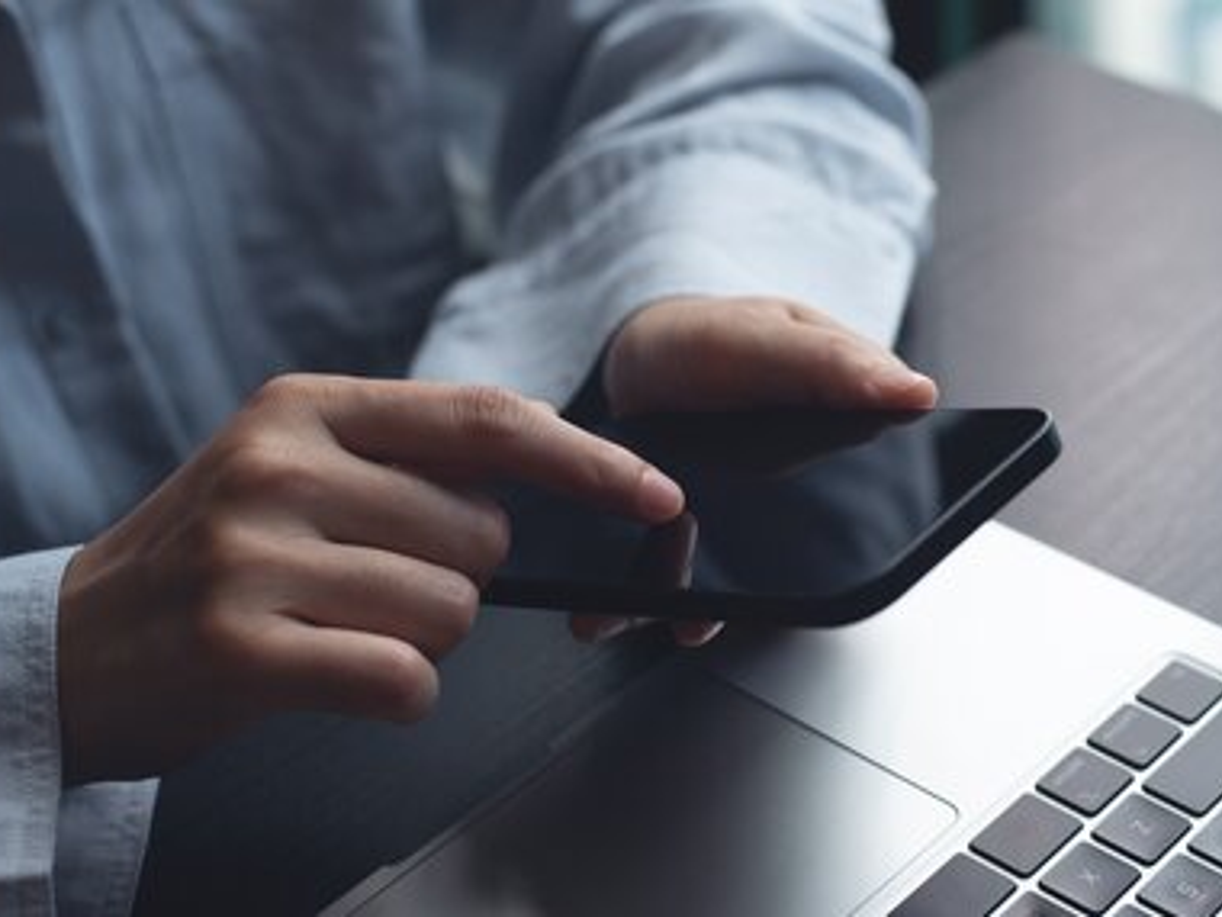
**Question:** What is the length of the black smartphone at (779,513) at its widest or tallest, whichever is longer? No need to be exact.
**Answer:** Approx. 14 centimeters

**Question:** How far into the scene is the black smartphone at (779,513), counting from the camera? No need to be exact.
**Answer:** Approx. 82 centimeters

